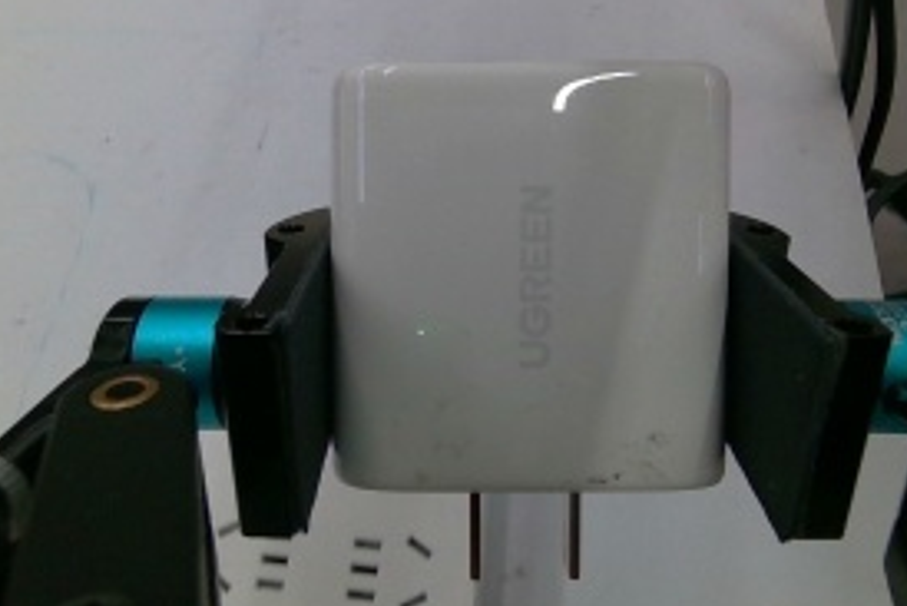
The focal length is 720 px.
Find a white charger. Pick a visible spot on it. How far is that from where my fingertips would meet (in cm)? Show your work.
Where the fingertips would meet: at (515, 302), depth ≈ 11.4 cm
White charger: at (527, 210), depth ≈ 7.4 cm
Forward = object depth - fingertip depth = 7.4 - 11.4 = -4.0 cm
Right of the fingertips ≈ -0.2 cm
Down from the fingertips ≈ -1.2 cm
Distance = √(forward² + right² + down²) = √((-4.0)² + (-0.2)² + (-1.2)²) = 4.2 cm
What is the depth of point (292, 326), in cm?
6.7
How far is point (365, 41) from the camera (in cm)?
32.2
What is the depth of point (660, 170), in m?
0.074
